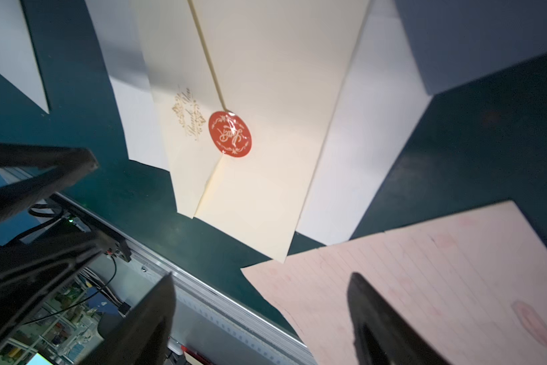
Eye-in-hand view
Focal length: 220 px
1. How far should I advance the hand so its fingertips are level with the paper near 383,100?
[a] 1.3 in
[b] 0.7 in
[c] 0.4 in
[a]
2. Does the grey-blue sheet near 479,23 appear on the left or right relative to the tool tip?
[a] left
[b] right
[b]
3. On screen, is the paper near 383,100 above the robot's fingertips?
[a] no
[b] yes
[b]
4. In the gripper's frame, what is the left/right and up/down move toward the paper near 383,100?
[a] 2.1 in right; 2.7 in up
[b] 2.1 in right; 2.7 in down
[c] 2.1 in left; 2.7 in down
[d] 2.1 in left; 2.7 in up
[a]
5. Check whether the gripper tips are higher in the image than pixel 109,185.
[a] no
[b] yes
[a]
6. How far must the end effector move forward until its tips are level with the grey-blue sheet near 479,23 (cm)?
1.9 cm
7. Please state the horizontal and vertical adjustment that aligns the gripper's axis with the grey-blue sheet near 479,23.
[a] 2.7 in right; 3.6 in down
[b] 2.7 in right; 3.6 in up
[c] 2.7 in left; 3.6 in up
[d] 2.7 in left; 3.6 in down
[b]
